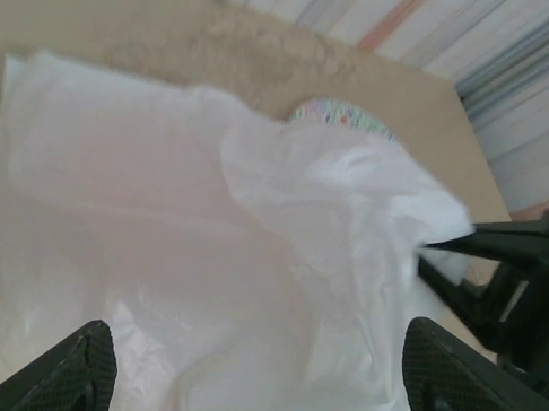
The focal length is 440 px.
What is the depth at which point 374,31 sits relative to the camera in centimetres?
67.2

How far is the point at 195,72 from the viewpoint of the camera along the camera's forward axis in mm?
473

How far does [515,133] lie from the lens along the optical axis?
0.810m

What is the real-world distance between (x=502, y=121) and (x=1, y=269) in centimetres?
83.9

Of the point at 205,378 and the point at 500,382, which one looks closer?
the point at 500,382

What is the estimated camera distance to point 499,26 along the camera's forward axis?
28.37 inches

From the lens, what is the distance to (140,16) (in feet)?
1.509

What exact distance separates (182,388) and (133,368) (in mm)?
37

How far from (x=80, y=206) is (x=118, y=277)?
58mm

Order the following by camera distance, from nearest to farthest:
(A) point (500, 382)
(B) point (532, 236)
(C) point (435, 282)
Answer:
(A) point (500, 382)
(B) point (532, 236)
(C) point (435, 282)

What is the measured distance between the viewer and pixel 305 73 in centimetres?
58.7

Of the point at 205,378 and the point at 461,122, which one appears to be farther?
the point at 461,122

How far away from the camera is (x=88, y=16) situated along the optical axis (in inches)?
16.53

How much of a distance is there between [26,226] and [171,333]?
12.4cm

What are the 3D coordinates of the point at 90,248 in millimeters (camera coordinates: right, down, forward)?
(-129, 30, 303)

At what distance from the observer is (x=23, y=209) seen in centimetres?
29.1

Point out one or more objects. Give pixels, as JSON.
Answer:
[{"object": "bag", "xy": [179, 226]}]

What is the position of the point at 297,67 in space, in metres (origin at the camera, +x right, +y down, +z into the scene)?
(0.030, -0.185, 0.583)
